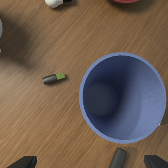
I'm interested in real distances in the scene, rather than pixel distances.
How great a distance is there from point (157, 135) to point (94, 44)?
17.6 cm

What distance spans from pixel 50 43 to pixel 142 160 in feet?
0.750

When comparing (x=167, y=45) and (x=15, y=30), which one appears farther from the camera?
(x=167, y=45)

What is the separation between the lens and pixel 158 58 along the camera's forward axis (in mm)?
250

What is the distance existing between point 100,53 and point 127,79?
7.7 cm

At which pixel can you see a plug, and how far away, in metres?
(53, 78), 0.217 metres

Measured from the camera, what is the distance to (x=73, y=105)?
0.227 meters

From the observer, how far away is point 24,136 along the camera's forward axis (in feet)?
0.707

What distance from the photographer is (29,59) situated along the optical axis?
22.9cm

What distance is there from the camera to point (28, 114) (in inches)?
8.65

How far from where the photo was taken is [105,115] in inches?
8.81

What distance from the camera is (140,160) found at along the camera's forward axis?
0.743 ft

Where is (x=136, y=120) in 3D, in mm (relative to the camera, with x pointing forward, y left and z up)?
(160, -57, -39)

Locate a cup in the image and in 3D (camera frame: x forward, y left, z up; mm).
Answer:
[122,97], at (215, -56, -20)

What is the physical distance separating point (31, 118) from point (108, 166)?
0.440 feet

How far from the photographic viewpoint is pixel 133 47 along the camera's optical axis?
248 mm

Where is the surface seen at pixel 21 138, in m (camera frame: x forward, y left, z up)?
(0.215, 0.087, -0.076)

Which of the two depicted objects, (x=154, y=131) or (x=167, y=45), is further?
(x=167, y=45)
